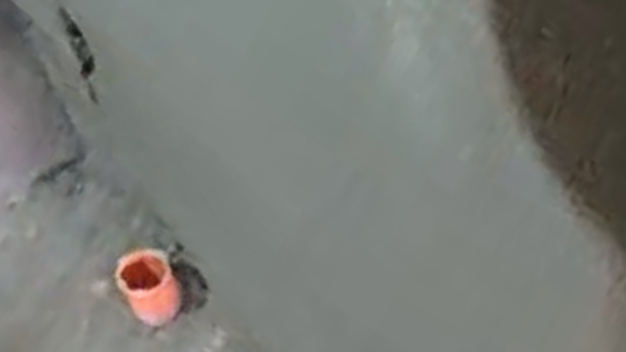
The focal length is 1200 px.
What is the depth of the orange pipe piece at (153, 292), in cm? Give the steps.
Endpoints: (149, 248), (149, 327)
True size ~ 9.7 cm
Size in the image = 327 - 248 = 79 px
Distance from the camera = focal length * true size / size in the image = 1200 * 9.7 / 79 = 147.3 cm
